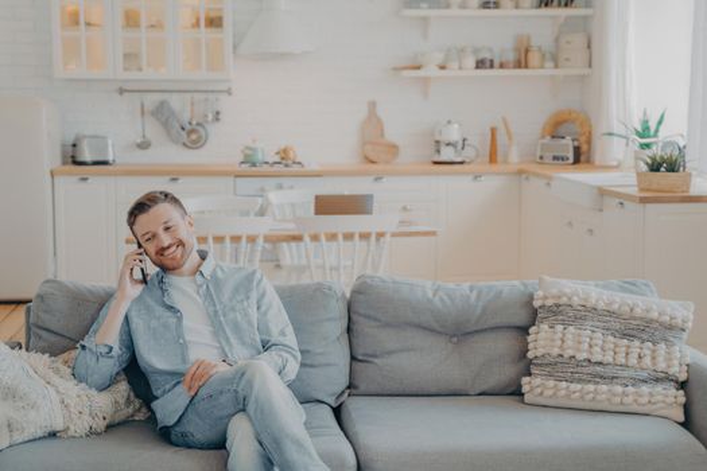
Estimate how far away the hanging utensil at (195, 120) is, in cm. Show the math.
Opposite edges: (201, 102), (194, 149)
Physical size ≈ 33.0 cm
Apparent size = √((201 − 194)² + (149 − 102)²) = 48 px
Focal length ≈ 1100 px
Distance from the camera = focal length × physical size / apparent size = 1100 × 33.0 / 48 = 756.2 cm
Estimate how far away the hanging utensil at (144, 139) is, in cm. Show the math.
Opposite edges: (143, 100), (138, 148)
Physical size ≈ 33.8 cm
Apparent size = √((143 − 138)² + (148 − 100)²) = 48 px
Distance from the camera = focal length × physical size / apparent size = 1100 × 33.8 / 48 = 774.6 cm
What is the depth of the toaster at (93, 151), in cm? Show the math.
Opposite edges: (71, 149), (113, 149)
Physical size ≈ 27.6 cm
Apparent size = 113 − 71 = 42 px
Distance from the camera = focal length × physical size / apparent size = 1100 × 27.6 / 42 = 722.9 cm
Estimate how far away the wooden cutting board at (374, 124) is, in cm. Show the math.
Opposite edges: (370, 100), (374, 141)
Physical size ≈ 28.7 cm
Apparent size = √((374 − 370)² + (141 − 100)²) = 41 px
Distance from the camera = focal length × physical size / apparent size = 1100 × 28.7 / 41 = 770.0 cm
